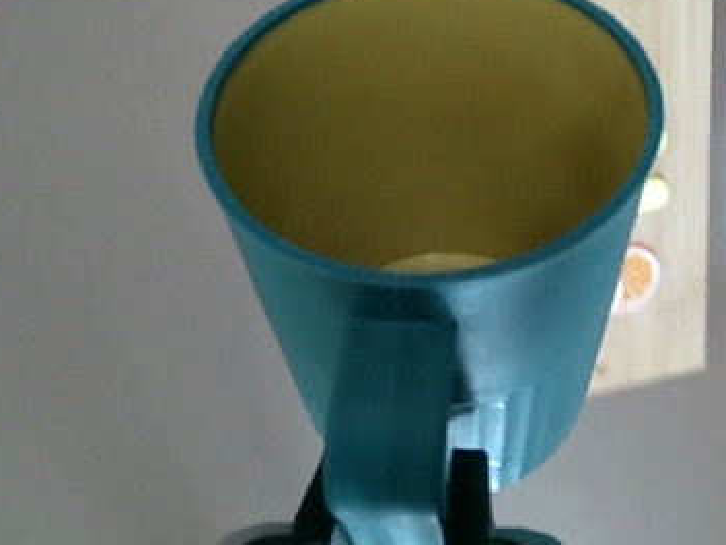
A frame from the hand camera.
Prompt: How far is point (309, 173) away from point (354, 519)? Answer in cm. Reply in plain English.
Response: Roughly 8.3 centimetres in a straight line.

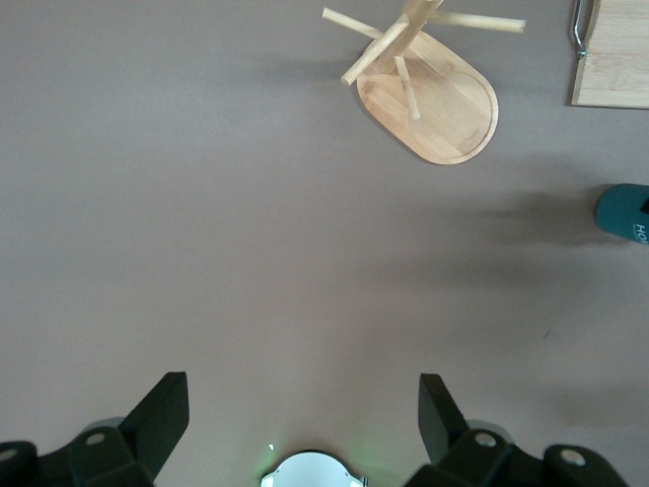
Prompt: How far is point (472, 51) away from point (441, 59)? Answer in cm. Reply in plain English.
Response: Roughly 4.8 centimetres in a straight line.

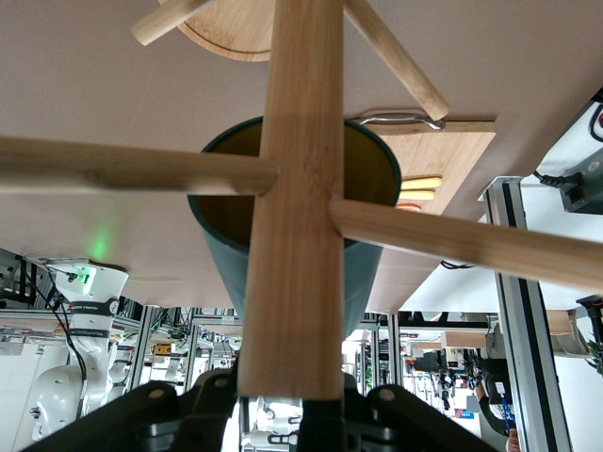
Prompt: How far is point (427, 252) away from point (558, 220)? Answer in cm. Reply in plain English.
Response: Roughly 77.2 centimetres in a straight line.

